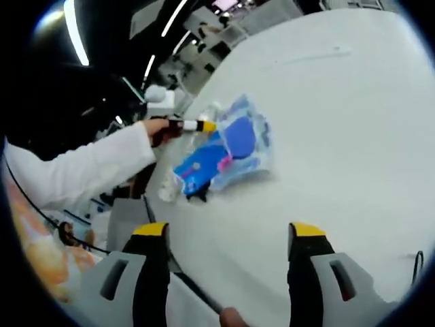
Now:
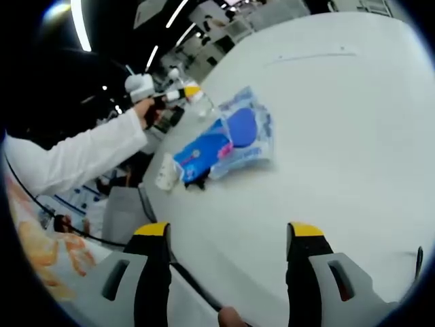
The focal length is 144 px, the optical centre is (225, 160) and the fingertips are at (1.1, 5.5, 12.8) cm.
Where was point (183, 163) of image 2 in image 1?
[183, 176]
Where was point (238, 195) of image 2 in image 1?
[239, 206]
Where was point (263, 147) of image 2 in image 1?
[262, 157]
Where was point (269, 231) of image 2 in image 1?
[271, 236]
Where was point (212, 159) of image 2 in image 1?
[212, 171]
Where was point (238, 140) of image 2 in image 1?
[236, 151]
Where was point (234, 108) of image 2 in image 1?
[231, 118]
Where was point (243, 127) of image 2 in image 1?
[241, 137]
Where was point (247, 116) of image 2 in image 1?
[245, 126]
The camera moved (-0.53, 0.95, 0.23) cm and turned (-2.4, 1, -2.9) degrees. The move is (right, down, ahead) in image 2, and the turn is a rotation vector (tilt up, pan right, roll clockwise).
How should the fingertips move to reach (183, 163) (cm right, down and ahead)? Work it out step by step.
In image 1: (183, 176)
Lens distortion: small
With the camera's turn undone = (183, 176) rotated by (2.4, -1, 2.9) degrees = (180, 168)
Disparity in y = 168 - 163 = 5 px, too small to triangulate
Depth ≈ 29.2 cm
Right of the camera ≈ -8.8 cm
Down from the camera ≈ 0.8 cm
From the fingertips = (right, down, depth) - fingertips = (-8.8, 0.8, 29.2) - (1.1, 5.5, 12.8) = (-9.9, -4.7, 16.4) cm
Would the fingertips close on that exact spot? no
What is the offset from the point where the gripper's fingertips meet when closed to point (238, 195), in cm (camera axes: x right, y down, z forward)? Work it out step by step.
In image 1: (239, 206)
Lens distortion: small
With the camera's turn undone = (239, 206) rotated by (2.4, -1, 2.9) degrees = (234, 200)
Disparity in y = 200 - 195 = 5 px, too small to triangulate
Depth ≈ 22.2 cm
Right of the camera ≈ 2.1 cm
Down from the camera ≈ 5.6 cm
From the fingertips = (right, down, depth) - fingertips = (2.1, 5.6, 22.2) - (1.1, 5.5, 12.8) = (1.0, 0.1, 9.4) cm
Would the fingertips close on that exact spot? no
